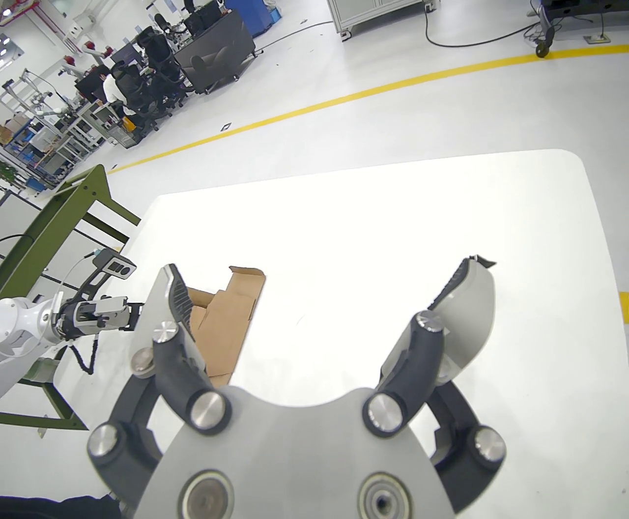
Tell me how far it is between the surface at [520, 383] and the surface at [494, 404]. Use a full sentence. The 3D distance between the surface at [520, 383] and the surface at [494, 404] comes to 33 mm.
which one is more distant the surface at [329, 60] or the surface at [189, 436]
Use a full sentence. Between the surface at [329, 60] and the surface at [189, 436], the more distant from the lens is the surface at [329, 60].
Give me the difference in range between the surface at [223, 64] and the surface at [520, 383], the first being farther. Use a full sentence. With the surface at [520, 383] set to zero depth, the surface at [223, 64] sits at 2879 mm.
